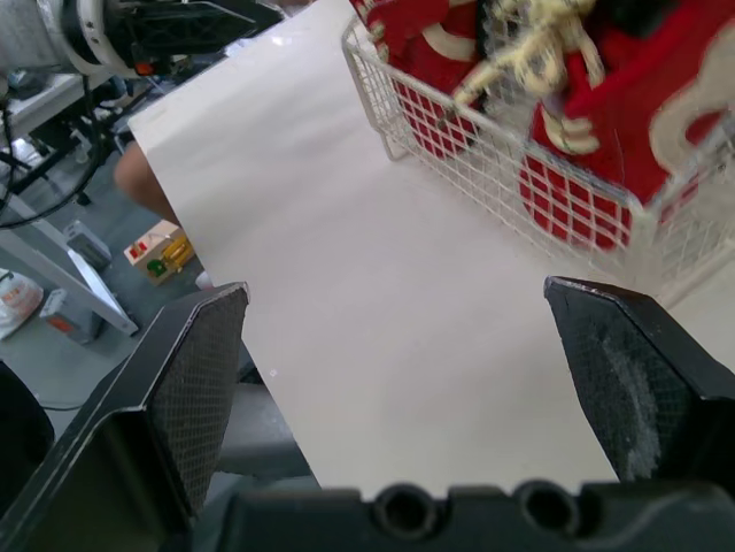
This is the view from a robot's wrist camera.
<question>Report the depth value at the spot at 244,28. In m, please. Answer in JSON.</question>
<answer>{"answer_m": 0.300}</answer>
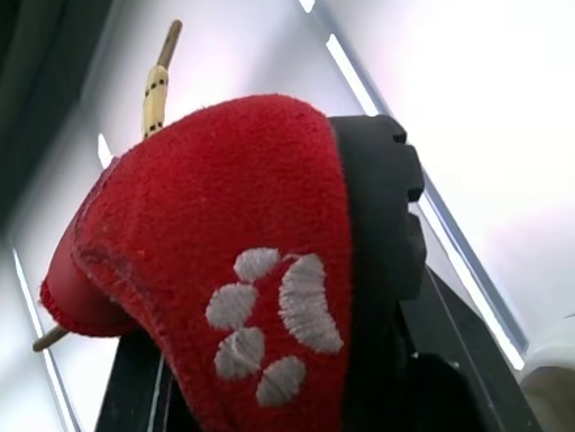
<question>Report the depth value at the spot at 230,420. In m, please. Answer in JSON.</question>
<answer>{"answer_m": 0.058}</answer>
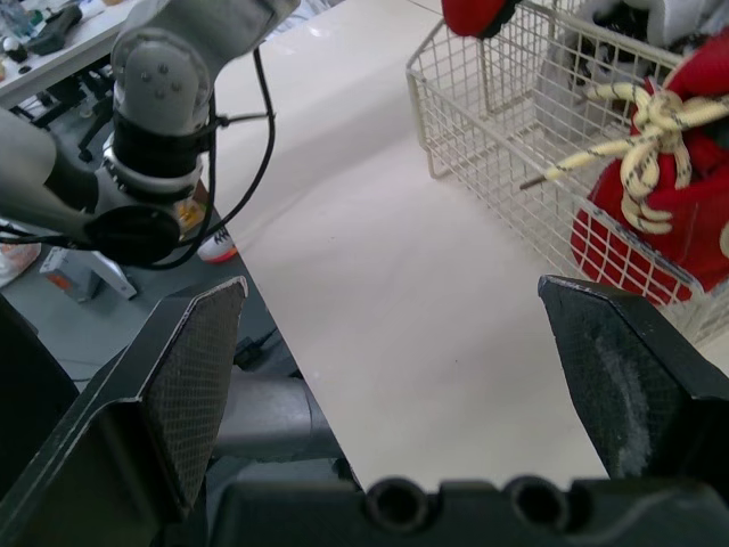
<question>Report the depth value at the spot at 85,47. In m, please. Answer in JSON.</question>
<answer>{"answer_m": 1.028}</answer>
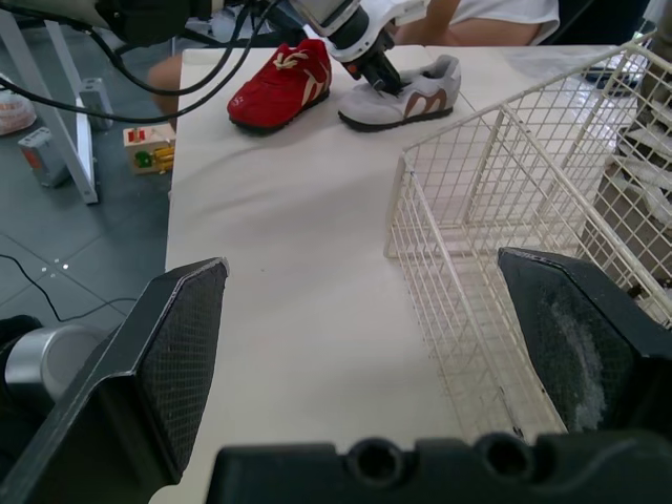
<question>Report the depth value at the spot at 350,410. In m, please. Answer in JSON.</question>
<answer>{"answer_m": 0.268}</answer>
